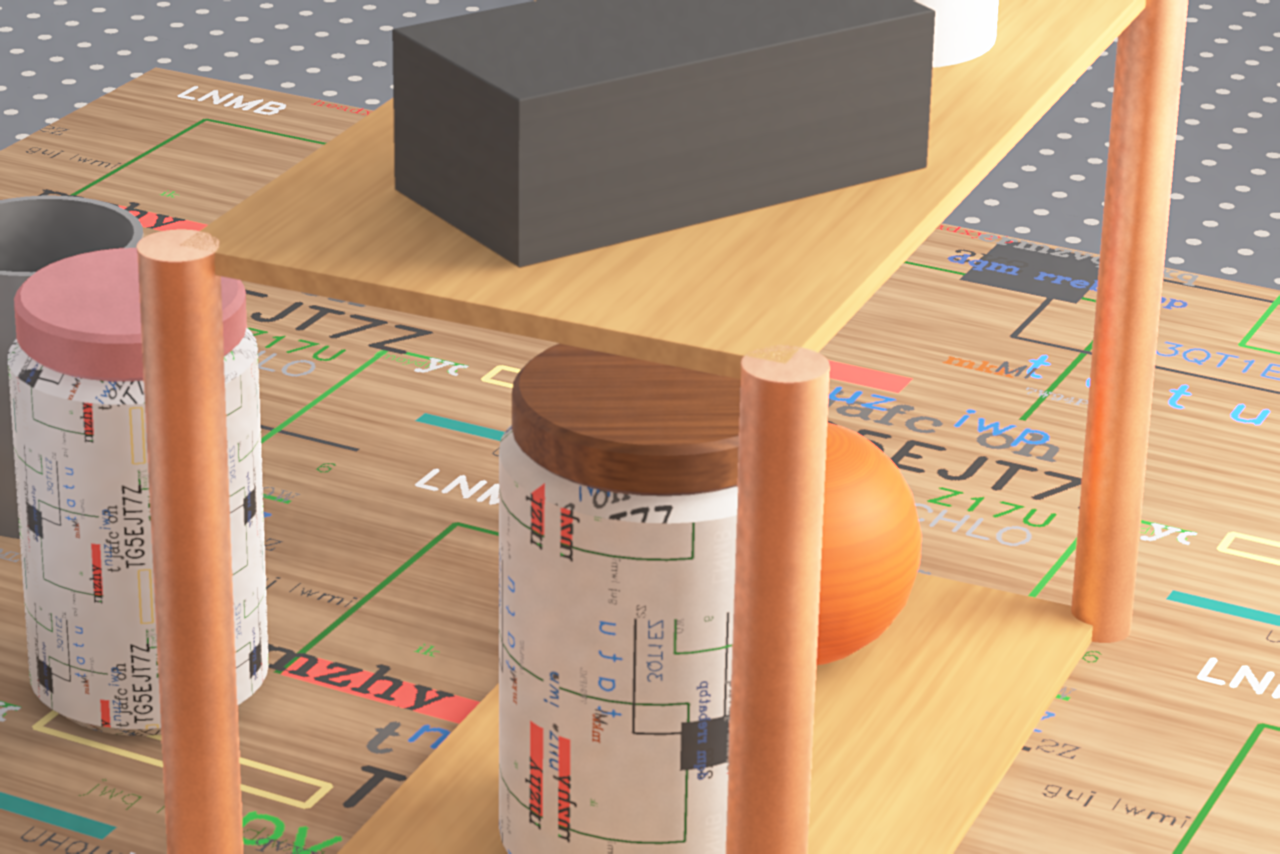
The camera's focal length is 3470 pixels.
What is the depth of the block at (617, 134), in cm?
89.0
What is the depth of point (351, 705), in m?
1.077
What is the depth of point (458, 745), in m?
1.045
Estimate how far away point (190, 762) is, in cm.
89.0
